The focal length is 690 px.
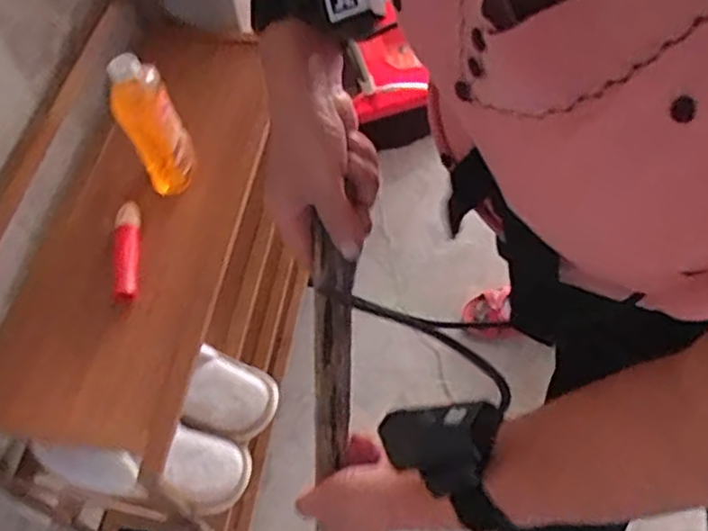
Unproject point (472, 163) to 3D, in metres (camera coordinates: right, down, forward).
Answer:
(0.071, -0.061, 0.416)

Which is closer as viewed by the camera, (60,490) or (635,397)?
(635,397)

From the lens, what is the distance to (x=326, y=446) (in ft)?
1.58

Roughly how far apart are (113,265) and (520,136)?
0.63 meters

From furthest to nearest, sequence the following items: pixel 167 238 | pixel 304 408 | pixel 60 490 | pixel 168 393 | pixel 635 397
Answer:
pixel 304 408
pixel 60 490
pixel 167 238
pixel 168 393
pixel 635 397

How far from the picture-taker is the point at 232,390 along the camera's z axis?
83.7 centimetres

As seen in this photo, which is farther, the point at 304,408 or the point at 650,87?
the point at 304,408

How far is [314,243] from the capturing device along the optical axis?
44.9cm

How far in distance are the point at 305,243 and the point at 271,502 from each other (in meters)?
0.78

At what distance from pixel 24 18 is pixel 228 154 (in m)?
0.28

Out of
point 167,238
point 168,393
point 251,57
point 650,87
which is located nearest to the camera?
point 650,87

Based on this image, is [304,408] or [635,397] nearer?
[635,397]

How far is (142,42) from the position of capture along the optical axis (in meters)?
1.00

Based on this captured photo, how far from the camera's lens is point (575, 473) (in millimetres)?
335

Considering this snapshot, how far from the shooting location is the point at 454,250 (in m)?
1.31

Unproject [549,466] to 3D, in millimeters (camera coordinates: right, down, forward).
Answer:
(98, 101, 346)

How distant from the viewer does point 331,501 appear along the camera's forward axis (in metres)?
0.46

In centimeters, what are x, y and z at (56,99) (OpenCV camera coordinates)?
(-36.1, -20.1, 83.9)

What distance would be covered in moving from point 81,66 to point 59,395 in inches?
16.65

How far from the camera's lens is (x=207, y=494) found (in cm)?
75.1

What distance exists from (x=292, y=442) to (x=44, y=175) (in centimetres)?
59.7

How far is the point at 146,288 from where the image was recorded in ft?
2.55
